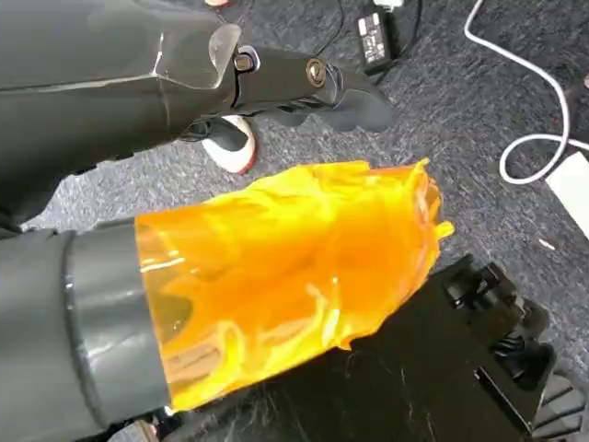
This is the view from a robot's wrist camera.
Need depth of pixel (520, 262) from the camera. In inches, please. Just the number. 23.0
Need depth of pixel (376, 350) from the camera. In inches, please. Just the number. 6.8
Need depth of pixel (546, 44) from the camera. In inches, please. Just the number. 23.2
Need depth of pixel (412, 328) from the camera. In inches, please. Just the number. 7.4
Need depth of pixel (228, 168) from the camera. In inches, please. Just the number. 32.0
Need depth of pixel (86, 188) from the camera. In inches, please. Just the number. 40.1
